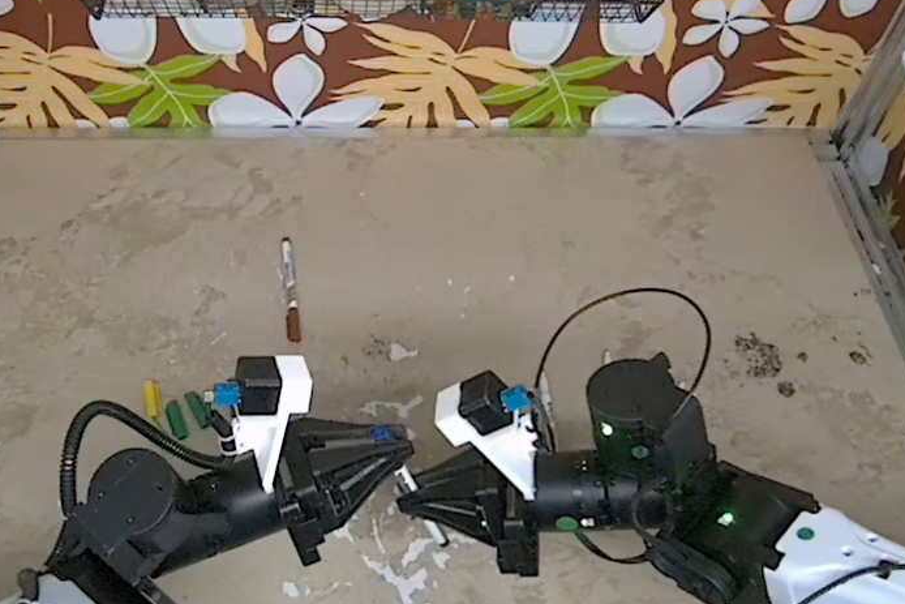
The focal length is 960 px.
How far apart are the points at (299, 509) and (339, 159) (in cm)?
63.4
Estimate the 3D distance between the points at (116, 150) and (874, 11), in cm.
93.7
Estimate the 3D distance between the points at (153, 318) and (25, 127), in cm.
38.1
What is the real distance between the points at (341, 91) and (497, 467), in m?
0.68
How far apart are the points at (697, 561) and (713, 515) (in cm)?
3.2
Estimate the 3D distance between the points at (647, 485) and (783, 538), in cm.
8.3
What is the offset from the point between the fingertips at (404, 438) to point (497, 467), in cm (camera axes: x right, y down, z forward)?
6.0, 0.9, -4.7
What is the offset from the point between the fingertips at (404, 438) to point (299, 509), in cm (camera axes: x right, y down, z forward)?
-7.4, 3.3, -6.4
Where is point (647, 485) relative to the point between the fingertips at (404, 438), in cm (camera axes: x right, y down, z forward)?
15.2, 1.2, -8.3
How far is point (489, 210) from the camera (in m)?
1.16
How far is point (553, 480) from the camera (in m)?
0.67
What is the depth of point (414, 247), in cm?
111.1
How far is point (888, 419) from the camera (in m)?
0.98
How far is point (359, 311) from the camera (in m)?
1.06
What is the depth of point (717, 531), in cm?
60.0
